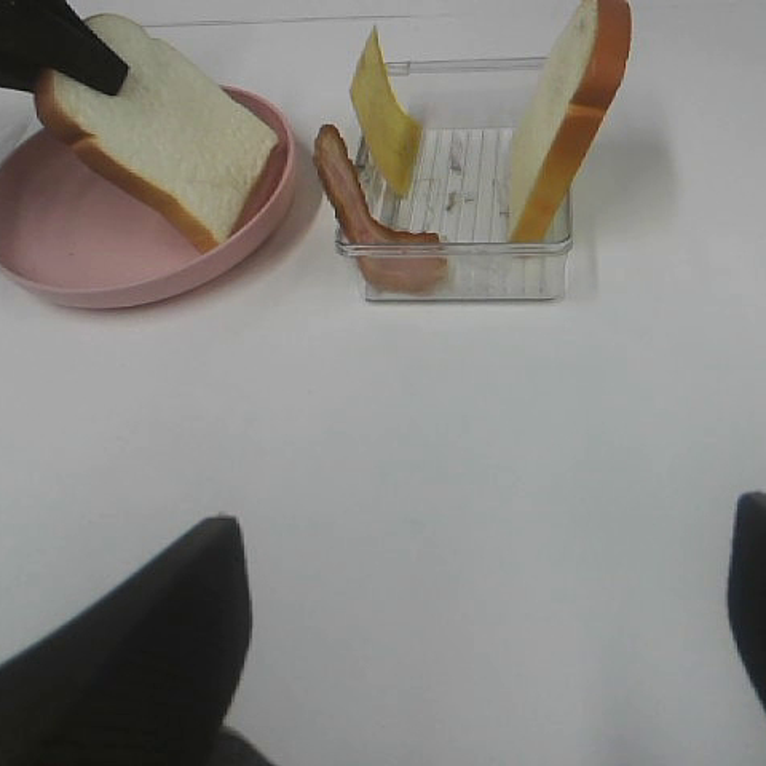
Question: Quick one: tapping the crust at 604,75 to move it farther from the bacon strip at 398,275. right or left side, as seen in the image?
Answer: left

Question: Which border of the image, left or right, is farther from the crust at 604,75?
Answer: left

